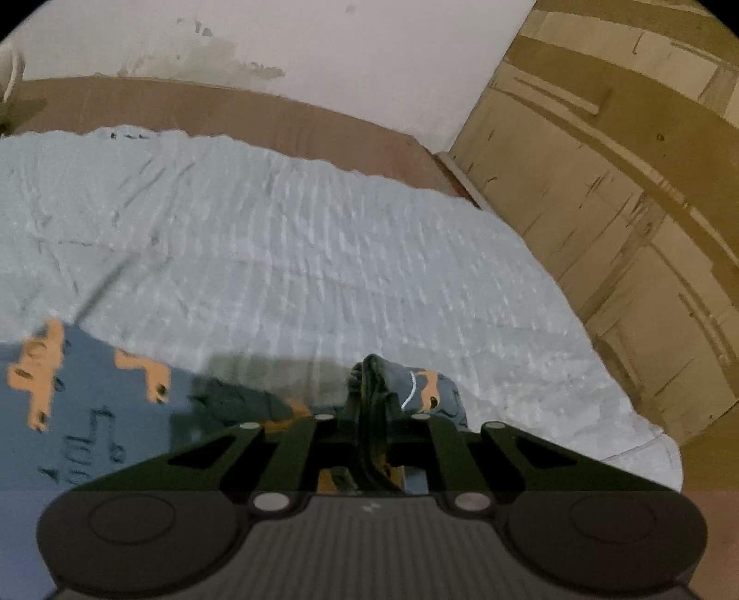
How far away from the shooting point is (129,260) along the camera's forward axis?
263 mm

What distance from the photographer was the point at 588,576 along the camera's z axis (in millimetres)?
32

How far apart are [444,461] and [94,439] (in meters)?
0.20

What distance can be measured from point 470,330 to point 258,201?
0.30 metres

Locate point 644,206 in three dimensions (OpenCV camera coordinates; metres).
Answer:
(0.574, -0.240, 0.525)

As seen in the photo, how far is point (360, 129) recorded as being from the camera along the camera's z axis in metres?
1.05

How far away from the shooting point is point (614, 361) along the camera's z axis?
574mm

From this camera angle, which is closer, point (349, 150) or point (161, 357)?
point (161, 357)

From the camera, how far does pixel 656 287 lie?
0.50 meters

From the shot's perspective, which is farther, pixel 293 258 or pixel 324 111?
pixel 324 111

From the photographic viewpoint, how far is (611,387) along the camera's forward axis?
0.41 meters

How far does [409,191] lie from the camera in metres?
0.61

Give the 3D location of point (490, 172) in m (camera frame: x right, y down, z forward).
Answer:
(0.400, -0.500, 1.044)

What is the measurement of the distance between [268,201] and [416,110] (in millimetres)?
1076

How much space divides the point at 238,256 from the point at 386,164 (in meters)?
0.68

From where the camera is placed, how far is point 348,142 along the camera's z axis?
0.89 metres

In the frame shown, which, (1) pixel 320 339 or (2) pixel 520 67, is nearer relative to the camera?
(1) pixel 320 339

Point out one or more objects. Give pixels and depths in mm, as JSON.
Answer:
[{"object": "pants", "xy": [106, 416], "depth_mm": 160}, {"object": "pale textured bedsheet", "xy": [300, 259], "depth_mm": 349}, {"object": "wooden wardrobe", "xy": [624, 194], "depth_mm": 574}, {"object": "marked white wall", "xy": [324, 46], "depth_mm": 932}]
